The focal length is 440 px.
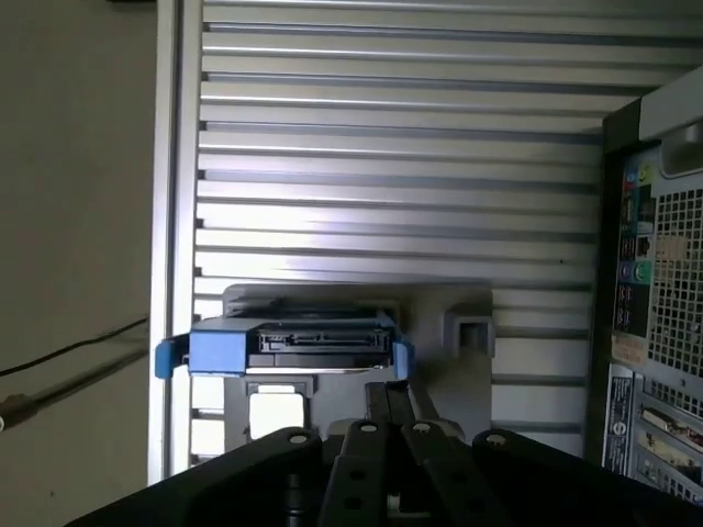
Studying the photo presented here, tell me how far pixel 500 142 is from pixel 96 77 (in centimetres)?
125.7

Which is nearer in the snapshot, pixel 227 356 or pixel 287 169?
pixel 227 356

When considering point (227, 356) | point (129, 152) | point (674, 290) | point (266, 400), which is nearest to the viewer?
point (227, 356)

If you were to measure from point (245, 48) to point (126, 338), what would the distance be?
1.071 meters

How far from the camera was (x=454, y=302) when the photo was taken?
1.147ft

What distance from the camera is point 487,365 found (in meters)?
0.350

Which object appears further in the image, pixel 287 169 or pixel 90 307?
pixel 90 307

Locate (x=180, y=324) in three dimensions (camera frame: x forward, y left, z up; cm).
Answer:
(35.8, 14.0, -4.5)

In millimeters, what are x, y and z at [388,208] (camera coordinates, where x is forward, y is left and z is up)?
(352, -30, 50)

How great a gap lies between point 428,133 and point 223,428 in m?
0.294

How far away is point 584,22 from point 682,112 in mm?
143

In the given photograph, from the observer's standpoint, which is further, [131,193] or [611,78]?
[131,193]

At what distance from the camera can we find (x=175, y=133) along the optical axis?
14.12 inches

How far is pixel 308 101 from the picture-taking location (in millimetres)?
352

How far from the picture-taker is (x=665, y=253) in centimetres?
27.8

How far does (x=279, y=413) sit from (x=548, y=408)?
0.717ft

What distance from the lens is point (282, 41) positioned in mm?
351

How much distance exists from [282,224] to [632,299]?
26.7 cm

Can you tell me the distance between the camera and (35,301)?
3.920 ft

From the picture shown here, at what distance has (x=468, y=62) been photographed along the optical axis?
13.66 inches

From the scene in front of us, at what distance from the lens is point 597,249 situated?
0.350 meters

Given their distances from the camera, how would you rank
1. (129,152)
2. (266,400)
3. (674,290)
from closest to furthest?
1. (674,290)
2. (266,400)
3. (129,152)

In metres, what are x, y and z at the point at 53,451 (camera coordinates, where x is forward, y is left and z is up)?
(1.212, 0.838, -0.514)
